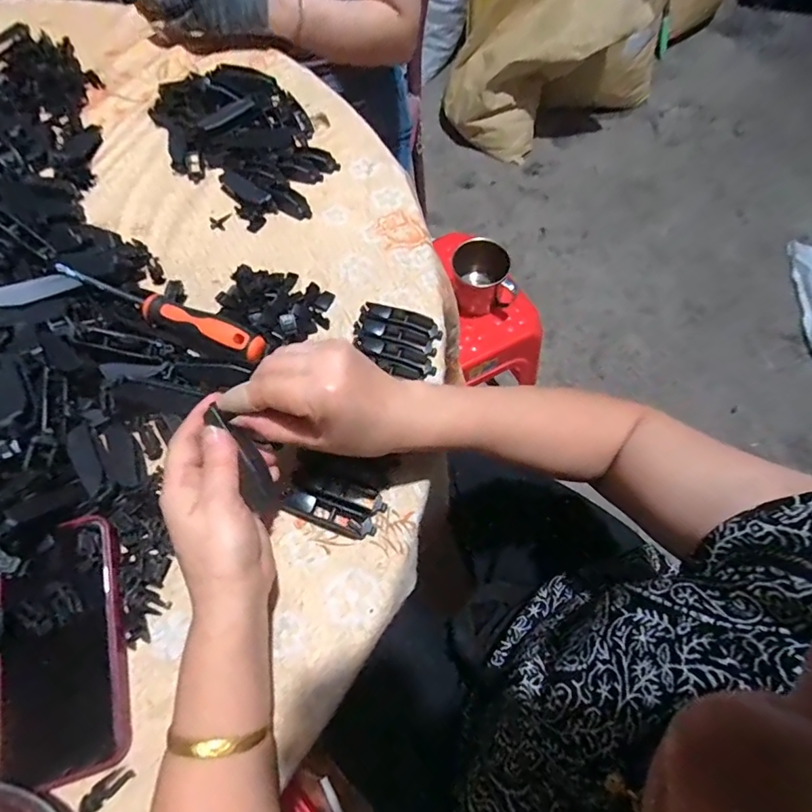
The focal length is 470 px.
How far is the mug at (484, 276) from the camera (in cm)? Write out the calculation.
Endpoints: (483, 237), (483, 315)
Physical size ≈ 13.0 cm
Apparent size = 315 − 237 = 78 px
Distance from the camera = focal length × physical size / apparent size = 470 × 13.0 / 78 = 78.3 cm
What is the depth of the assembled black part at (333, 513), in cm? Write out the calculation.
Endpoints: (280, 500), (386, 509)
Physical size ≈ 8.2 cm
Apparent size = √((386 − 280)² + (509 − 500)²) = 106 px
Distance from the camera = focal length × physical size / apparent size = 470 × 8.2 / 106 = 36.4 cm
